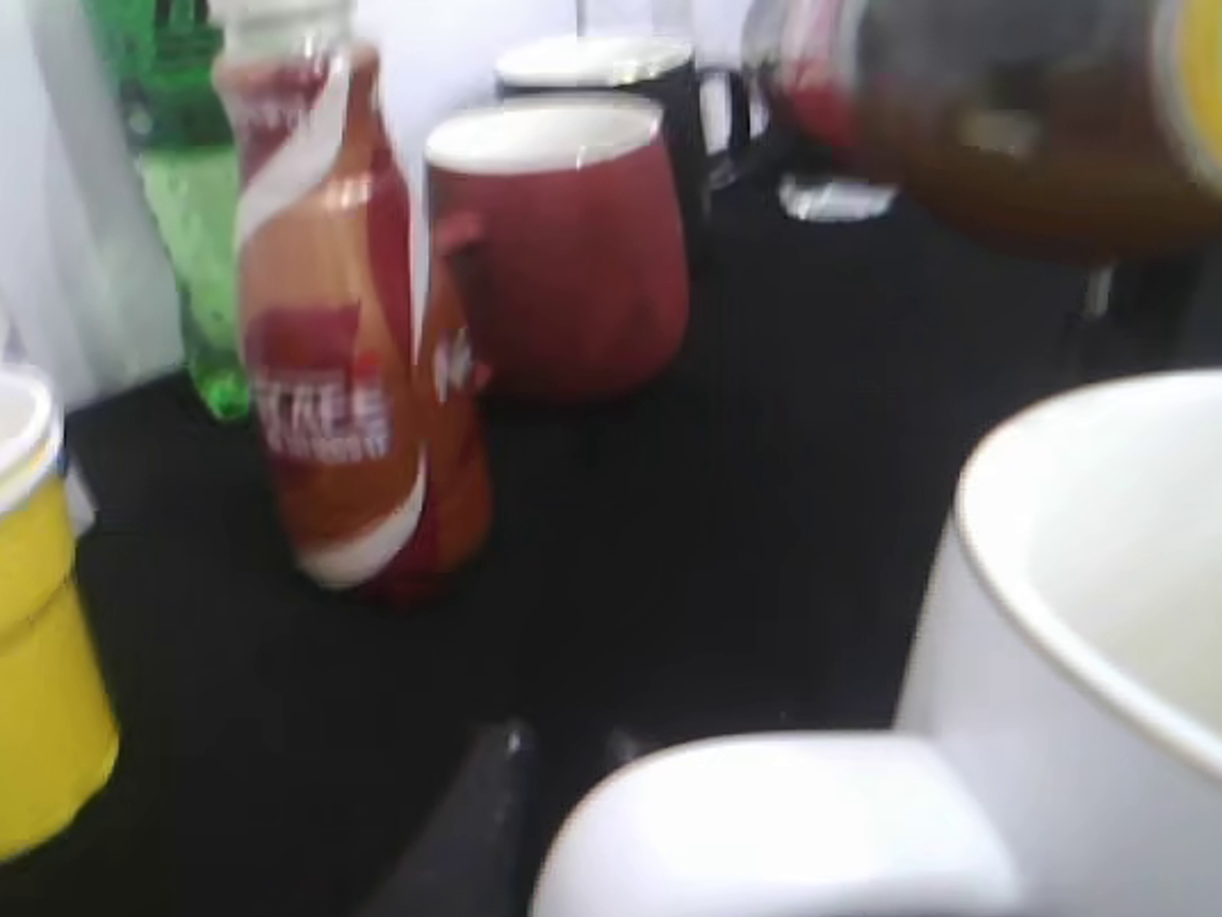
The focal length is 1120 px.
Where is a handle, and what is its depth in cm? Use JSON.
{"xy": [739, 872], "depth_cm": 6.7}
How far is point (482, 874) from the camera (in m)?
0.081
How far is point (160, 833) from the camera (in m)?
0.225
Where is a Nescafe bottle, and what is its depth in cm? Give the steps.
Pixel: (365, 398)
Opposite edges: (239, 316), (444, 271)
Span in the image = sqrt((444 - 239)**2 + (316 - 271)**2) = 210 px
Real span ~ 4.9 cm
Distance from the camera = focal length * real span / span in the image = 1120 * 4.9 / 210 = 26.1 cm
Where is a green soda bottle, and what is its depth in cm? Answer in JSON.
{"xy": [158, 46], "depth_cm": 32.6}
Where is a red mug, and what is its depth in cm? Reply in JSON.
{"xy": [552, 195], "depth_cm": 33.5}
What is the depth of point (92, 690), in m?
0.235
